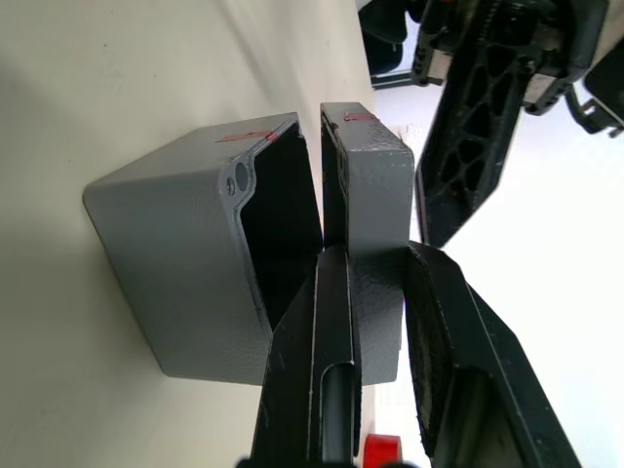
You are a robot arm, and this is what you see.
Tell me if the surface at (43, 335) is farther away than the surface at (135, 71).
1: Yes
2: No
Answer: 2
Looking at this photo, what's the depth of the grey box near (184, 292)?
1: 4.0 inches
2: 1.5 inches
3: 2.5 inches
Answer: 1
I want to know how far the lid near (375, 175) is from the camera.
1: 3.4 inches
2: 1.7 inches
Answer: 1
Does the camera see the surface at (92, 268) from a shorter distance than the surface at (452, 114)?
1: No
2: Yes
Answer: 2
